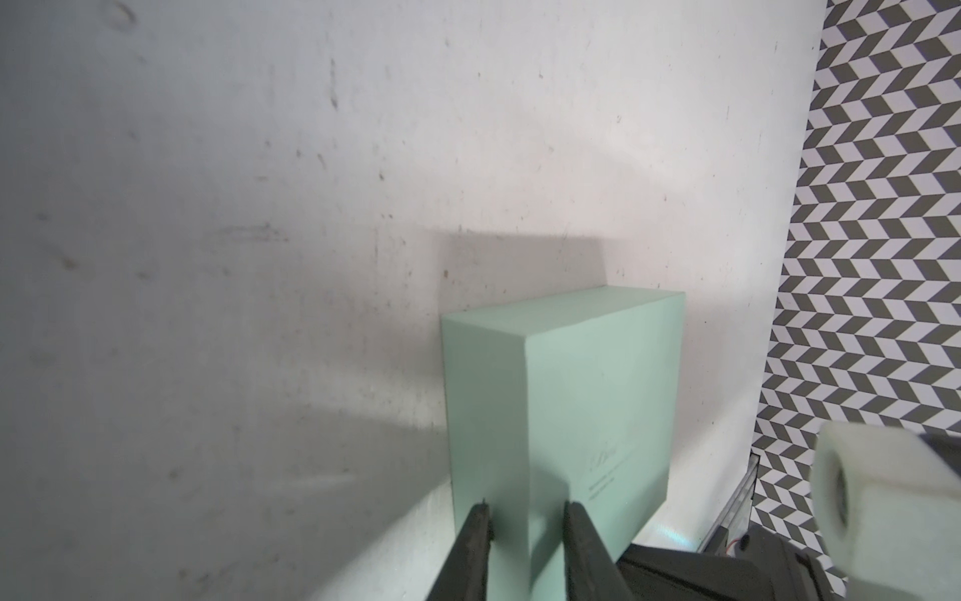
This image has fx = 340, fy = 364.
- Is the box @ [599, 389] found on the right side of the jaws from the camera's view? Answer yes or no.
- Yes
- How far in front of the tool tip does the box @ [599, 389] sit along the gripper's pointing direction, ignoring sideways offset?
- 2 centimeters
